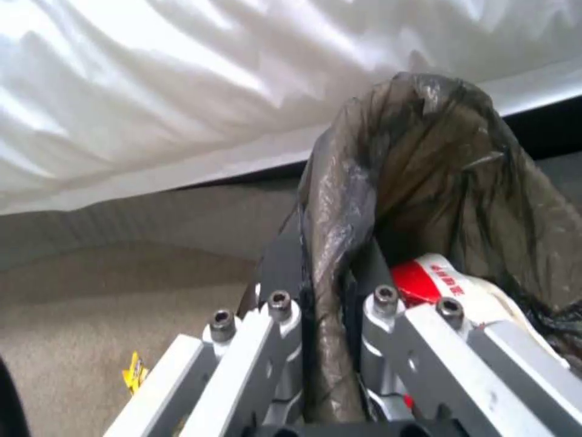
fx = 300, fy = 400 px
### Estimate depth: the spot at pixel 431,37.
32.1 centimetres

### How far is the spot at pixel 415,142 from the spot at pixel 65,101?
41.6 centimetres

### Estimate depth: the spot at pixel 415,142.
16.7 centimetres

### How far into the scene is the spot at pixel 342,175, counting from the camera?
13.4 centimetres

### Which one is closer to the lens, the spot at pixel 290,159 or the spot at pixel 105,385, in this image?
the spot at pixel 290,159

### Can you estimate how far the spot at pixel 290,159 is from the spot at pixel 342,175?
28.8 centimetres

